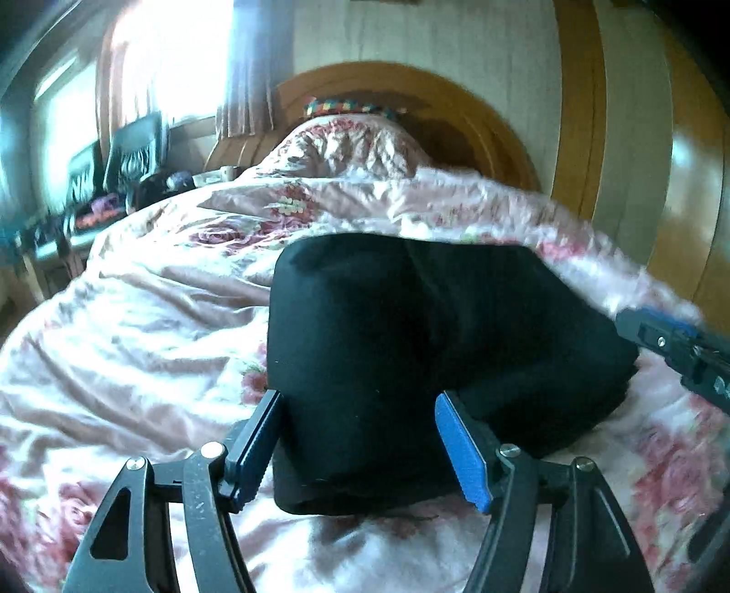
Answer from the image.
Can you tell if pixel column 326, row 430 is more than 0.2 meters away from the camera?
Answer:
No
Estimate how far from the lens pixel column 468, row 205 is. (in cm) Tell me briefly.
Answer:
The distance between the lens and pixel column 468, row 205 is 55.6 centimeters.
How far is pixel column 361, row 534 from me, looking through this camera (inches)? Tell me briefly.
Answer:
From the viewpoint of this photo, pixel column 361, row 534 is 4.8 inches away.
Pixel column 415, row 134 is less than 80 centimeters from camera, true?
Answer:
No
